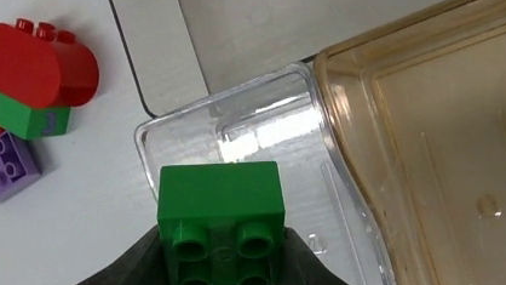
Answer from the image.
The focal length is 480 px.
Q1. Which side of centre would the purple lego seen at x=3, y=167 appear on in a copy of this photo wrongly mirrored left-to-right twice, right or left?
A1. left

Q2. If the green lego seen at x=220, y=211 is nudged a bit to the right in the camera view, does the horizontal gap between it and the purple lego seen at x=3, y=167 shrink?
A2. no

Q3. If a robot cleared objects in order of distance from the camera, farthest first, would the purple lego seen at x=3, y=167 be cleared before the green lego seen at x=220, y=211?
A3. yes

